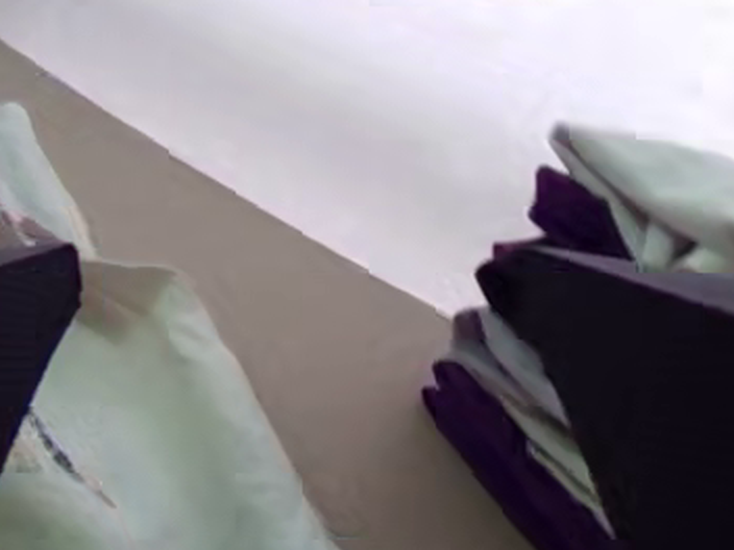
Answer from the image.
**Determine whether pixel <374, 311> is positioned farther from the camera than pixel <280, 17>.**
No.

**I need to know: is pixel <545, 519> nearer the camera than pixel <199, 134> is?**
Yes.

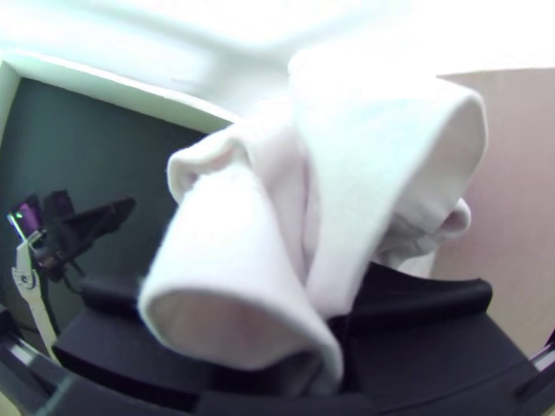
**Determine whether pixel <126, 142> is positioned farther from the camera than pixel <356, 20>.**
Yes.

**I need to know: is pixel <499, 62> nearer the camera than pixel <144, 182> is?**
Yes.

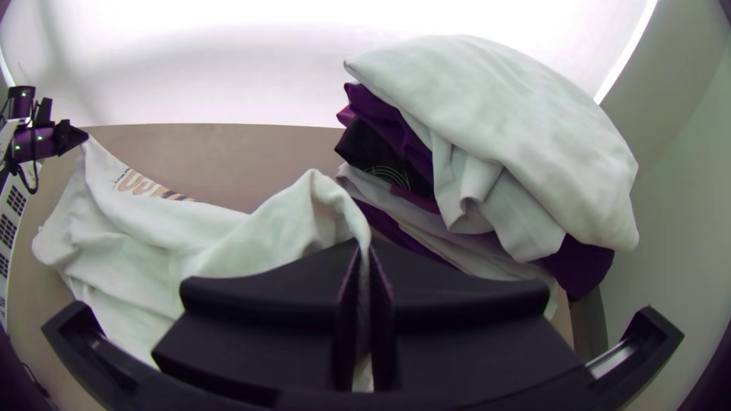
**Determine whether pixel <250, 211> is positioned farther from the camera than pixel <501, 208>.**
Yes.

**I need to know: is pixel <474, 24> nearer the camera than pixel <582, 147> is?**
No.

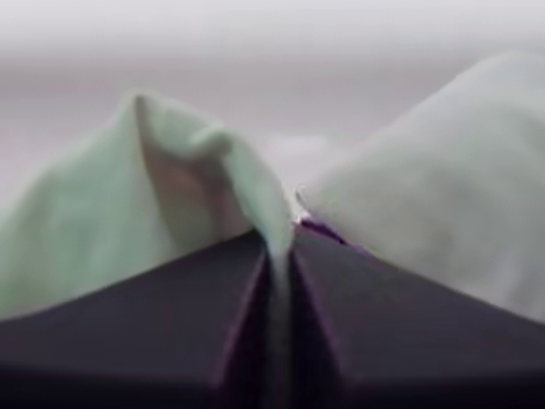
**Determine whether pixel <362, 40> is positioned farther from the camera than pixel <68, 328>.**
Yes.

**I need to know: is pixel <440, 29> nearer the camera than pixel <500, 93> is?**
No.

